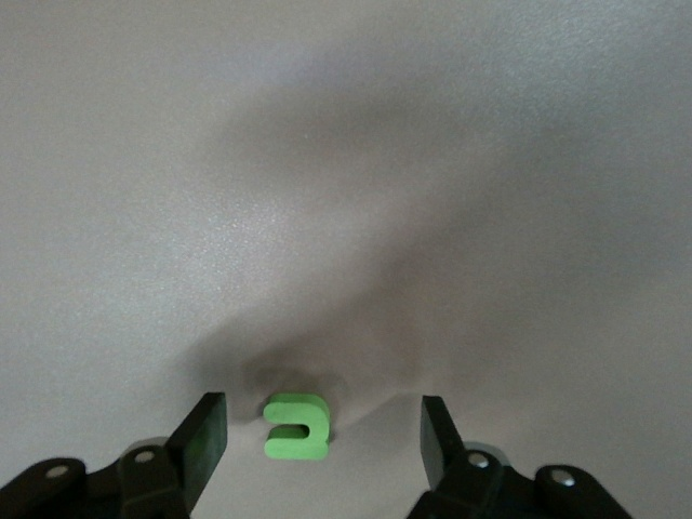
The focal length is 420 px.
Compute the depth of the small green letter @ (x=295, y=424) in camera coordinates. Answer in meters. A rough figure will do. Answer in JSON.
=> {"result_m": 0.16}
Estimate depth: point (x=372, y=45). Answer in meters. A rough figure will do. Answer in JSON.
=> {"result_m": 0.14}
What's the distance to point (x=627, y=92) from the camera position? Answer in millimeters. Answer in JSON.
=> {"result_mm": 142}
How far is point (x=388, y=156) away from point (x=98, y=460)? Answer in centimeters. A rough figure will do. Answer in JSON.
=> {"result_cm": 16}
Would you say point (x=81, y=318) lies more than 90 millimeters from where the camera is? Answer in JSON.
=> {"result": true}
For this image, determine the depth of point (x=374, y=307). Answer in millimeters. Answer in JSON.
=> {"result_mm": 154}
